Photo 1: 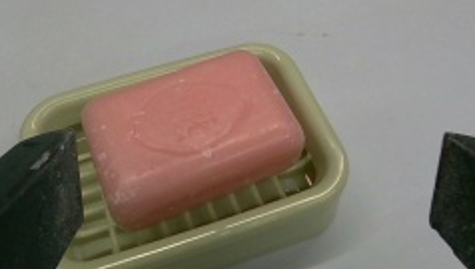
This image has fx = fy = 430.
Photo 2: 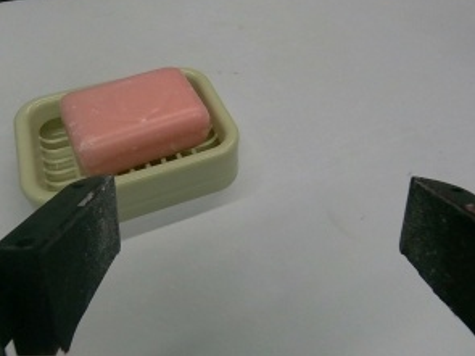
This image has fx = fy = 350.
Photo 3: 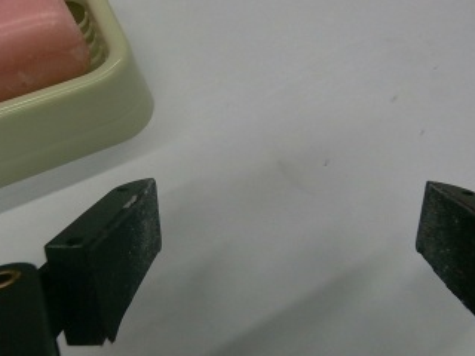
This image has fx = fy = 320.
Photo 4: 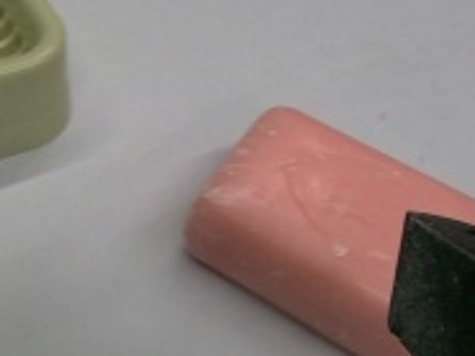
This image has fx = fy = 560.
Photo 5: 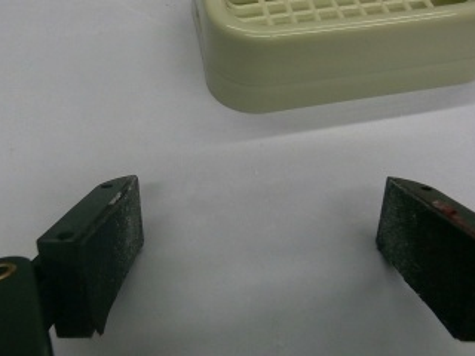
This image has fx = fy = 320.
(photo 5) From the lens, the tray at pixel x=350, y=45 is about 0.109 metres away.
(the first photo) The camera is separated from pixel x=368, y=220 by 0.191 metres.
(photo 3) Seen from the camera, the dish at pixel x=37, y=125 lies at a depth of 0.121 metres.
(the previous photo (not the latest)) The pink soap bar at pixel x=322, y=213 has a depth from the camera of 0.150 metres.
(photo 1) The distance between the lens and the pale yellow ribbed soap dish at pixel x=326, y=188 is 0.163 metres.
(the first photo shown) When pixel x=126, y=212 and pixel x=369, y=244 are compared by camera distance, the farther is pixel x=369, y=244.
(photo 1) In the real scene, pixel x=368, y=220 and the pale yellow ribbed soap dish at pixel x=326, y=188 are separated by 0.040 metres, point to point.
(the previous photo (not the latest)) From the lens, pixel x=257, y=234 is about 0.144 metres away.
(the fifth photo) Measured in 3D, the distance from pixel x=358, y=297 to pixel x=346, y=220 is 0.024 metres.
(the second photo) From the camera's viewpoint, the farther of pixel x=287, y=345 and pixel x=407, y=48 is pixel x=407, y=48.
